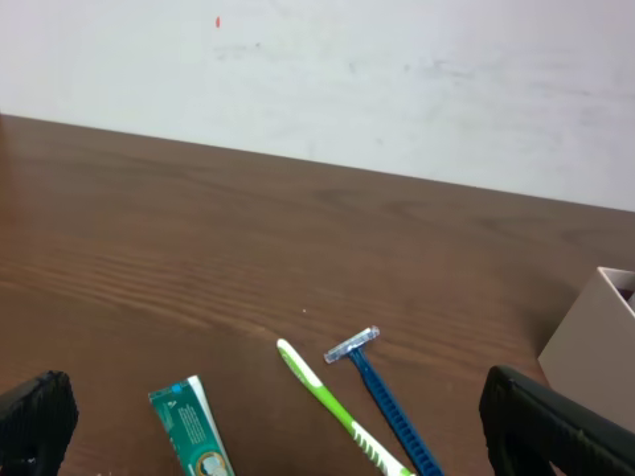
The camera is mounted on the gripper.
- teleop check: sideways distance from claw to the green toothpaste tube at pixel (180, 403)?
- Left 5.3 centimetres.
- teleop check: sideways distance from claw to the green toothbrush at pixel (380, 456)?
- Right 6.5 centimetres.
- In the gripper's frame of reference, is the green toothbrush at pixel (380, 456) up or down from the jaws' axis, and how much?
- Down 14.8 centimetres.
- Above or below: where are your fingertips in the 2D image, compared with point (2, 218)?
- Below.
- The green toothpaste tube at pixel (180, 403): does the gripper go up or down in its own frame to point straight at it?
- Down.
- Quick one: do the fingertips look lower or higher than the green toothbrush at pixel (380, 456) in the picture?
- Higher.
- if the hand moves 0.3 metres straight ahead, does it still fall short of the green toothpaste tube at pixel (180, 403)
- Nope.
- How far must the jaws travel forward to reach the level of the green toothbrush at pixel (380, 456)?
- 9.4 centimetres.
